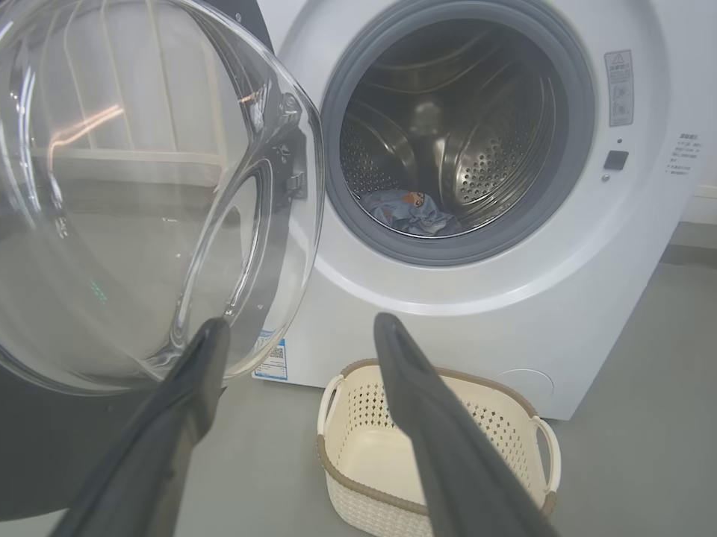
Given the spot at <353, 73> and the spot at <78, 42>, return the one closer to the camera.
spot at <78, 42>

What's the camera's distance to the spot at <444, 124> (cm)? Leave out the unit.
73.5

If you measured from the camera, would the spot at <676, 137> or the spot at <65, 22> be closer?
spot at <65, 22>

What's the depth of the spot at <335, 77> in this frame (cm)? Leave out the unit.
42.5

Estimate depth: the spot at <29, 57>. Give it in cm. Leave out the unit.
14.1

